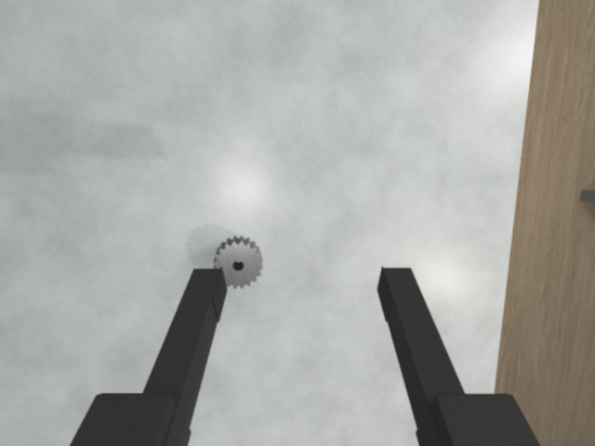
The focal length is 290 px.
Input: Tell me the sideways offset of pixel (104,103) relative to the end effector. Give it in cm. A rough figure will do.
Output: 15 to the left
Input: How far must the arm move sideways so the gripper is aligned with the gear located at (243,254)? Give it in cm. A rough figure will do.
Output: 5 to the left
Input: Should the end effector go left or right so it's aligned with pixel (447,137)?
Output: right
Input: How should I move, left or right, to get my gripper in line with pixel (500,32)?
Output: right
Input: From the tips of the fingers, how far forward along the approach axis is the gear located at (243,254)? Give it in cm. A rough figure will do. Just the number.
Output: 8
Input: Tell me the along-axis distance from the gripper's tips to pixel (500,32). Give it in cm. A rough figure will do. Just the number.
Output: 22
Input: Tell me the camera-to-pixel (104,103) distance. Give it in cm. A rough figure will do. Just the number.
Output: 23
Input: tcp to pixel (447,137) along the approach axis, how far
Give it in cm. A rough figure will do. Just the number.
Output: 17
